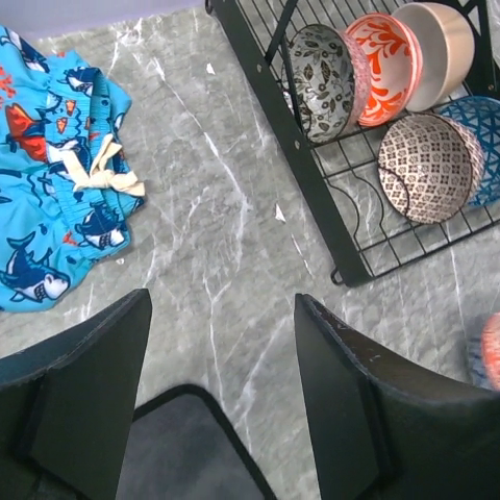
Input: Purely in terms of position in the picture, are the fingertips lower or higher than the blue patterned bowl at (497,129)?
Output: The fingertips are lower in the picture.
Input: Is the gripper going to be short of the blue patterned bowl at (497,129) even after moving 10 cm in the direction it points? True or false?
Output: True
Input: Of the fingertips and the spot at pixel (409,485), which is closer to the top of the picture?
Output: The fingertips are closer to the top edge than the spot at pixel (409,485).
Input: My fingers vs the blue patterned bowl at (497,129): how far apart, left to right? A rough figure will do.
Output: Approximately 11 in to the right.
